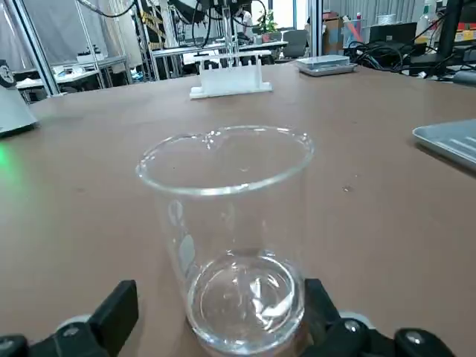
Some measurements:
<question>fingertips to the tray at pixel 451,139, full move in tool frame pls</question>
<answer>Right by 0.262 metres; up by 0.081 metres; forward by 0.197 metres.</answer>
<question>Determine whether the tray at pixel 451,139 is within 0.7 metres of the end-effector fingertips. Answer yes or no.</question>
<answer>Yes.</answer>
